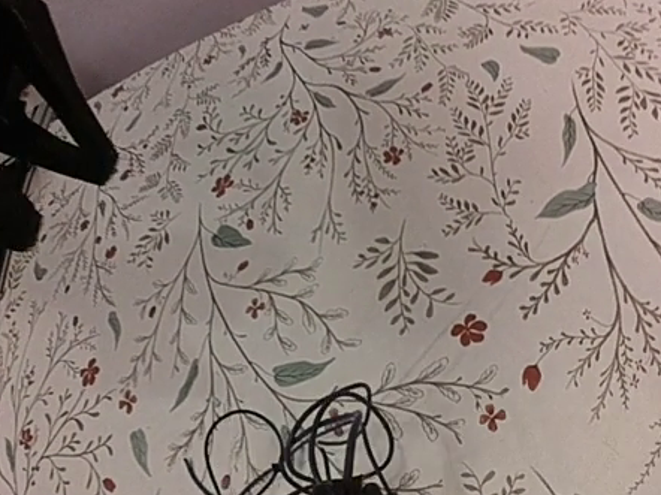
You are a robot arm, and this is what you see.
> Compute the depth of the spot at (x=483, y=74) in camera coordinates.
about 32.9 centimeters
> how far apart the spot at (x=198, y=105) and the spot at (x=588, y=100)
about 31.8 centimeters
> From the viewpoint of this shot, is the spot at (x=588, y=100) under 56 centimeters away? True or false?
true
